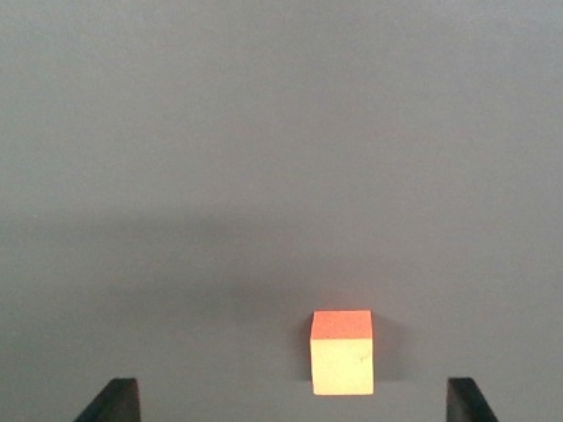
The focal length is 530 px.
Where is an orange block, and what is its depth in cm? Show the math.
Pixel: (343, 334)
Opposite edges: (341, 311), (341, 394)
Size in the image = 394 − 311 = 83 px
Real size ≈ 8.2 cm
Distance from the camera = focal length × real size ÷ size in the image = 530 × 8.2 ÷ 83 = 52.4 cm
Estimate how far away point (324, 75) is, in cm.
49.6
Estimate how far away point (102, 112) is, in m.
0.519
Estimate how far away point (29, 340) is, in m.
0.596
